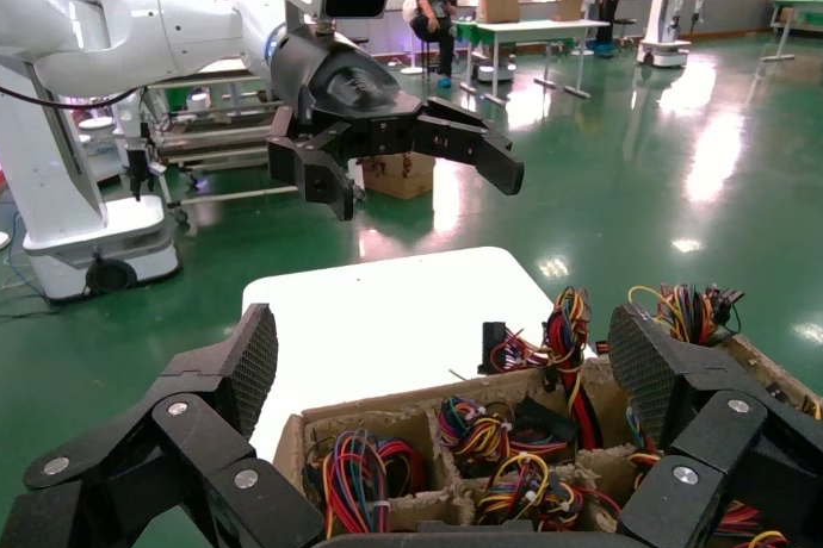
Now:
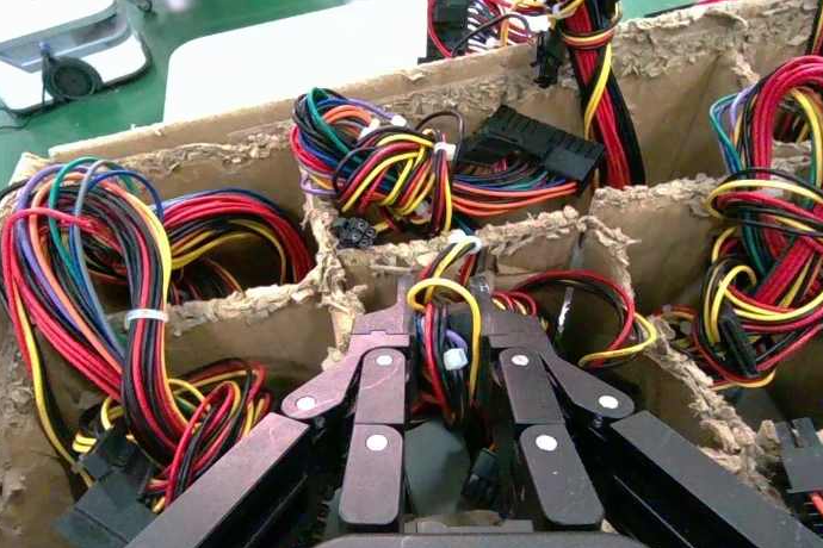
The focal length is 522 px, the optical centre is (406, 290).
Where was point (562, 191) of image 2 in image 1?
[561, 446]
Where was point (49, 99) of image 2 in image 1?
[87, 291]
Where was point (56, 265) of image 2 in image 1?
[349, 482]
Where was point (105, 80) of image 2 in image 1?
[139, 278]
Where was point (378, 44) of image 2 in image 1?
[405, 295]
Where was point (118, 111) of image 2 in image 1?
[146, 305]
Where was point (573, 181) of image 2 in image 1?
[566, 441]
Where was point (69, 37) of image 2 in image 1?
[120, 244]
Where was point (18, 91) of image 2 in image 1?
[62, 283]
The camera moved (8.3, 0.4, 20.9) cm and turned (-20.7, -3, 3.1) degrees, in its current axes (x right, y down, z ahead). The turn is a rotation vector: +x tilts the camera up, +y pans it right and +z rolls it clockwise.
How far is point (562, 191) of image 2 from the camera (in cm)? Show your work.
Same point in image 1: (561, 446)
Lens distortion: small
Without the rotation = (561, 446) rotated by (20.7, 3, -3.1) degrees = (588, 245)
Shift in y = 245 − 191 = 54 px
Pixels from centre = 245 − 290 = -45 px
Depth = (focal length × move down − pixels from centre × move ahead) / shift = (522 × 0.4 − (-45) × 20.9) / 54 = (208.8 − (-940.5)) / 54 = 1149.3 / 54 = 21.3 cm
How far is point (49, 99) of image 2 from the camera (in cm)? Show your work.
Same point in image 1: (87, 291)
Lens distortion: small
Without the rotation = (87, 291) rotated by (20.7, 3, -3.1) degrees = (101, 115)
Shift in x = 101 − 49 = 52 px
Pixels from centre = 101 − 406 = -305 px
Depth = (focal length × move right − pixels from centre × move ahead) / shift = (522 × 8.3 − (-305) × 20.9) / 52 = (4332.6 − (-6374.5)) / 52 = 10707.1 / 52 = 205.9 cm
